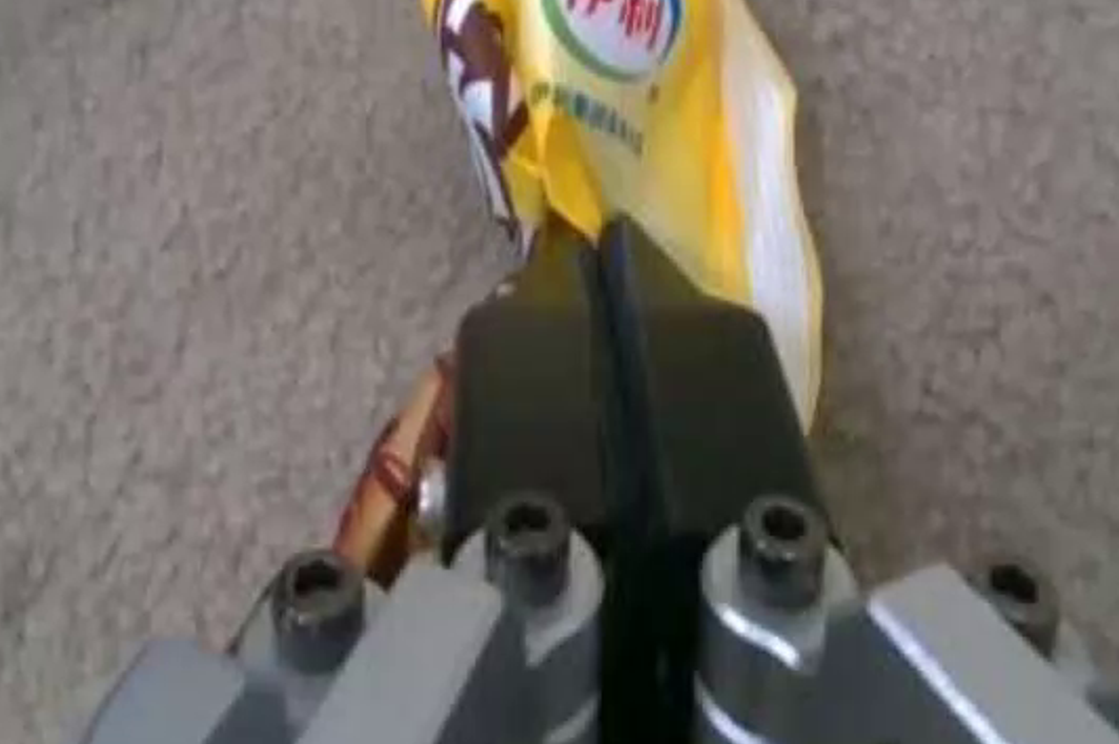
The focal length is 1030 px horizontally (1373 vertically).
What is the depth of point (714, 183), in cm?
13.7
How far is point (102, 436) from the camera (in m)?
0.148
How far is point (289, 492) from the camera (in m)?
0.141
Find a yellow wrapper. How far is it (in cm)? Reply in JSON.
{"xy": [617, 76], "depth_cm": 13.4}
